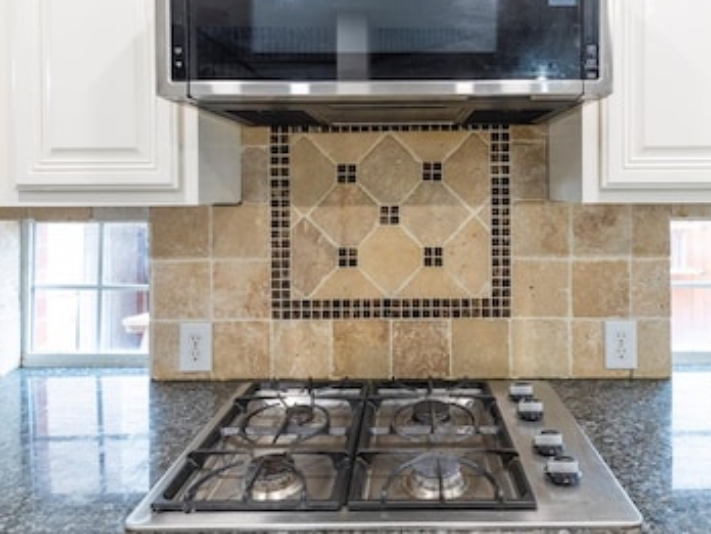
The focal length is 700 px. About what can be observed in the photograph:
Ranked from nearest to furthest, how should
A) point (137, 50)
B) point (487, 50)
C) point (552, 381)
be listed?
point (487, 50), point (137, 50), point (552, 381)

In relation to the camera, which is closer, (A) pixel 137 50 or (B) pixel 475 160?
(A) pixel 137 50

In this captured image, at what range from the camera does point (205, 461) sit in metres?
1.16

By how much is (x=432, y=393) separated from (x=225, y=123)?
723 mm

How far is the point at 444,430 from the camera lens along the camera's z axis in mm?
1272

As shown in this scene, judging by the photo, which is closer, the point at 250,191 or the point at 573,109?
the point at 573,109

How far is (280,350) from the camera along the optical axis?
1.65 metres

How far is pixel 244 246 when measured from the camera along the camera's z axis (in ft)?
5.39

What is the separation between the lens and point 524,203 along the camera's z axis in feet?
5.23

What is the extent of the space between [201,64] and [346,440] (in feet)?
2.25

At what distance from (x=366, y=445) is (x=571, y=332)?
2.08ft

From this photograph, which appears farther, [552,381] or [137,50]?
[552,381]

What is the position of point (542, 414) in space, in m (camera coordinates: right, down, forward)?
(0.36, 0.28, 1.32)

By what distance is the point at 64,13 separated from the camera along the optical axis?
1.32m

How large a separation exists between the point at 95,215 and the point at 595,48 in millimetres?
1207

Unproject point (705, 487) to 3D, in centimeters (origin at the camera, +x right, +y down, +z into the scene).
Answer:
(52, 33, 101)

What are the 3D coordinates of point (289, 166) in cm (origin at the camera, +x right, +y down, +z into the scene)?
(-15, -23, 163)

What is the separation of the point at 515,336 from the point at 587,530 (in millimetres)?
735

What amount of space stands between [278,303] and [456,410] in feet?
1.63

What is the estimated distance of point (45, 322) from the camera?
1841mm

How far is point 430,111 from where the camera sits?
4.52 feet

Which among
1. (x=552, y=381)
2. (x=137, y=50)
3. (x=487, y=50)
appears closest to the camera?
(x=487, y=50)

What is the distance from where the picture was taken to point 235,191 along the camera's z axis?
1597mm
